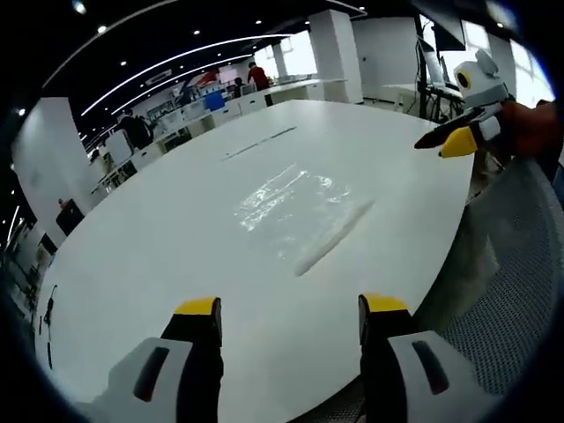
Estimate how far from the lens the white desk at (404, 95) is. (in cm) 159.6 cm
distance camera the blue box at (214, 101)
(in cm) 199.0 cm
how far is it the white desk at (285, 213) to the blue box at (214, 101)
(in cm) 240.7 cm
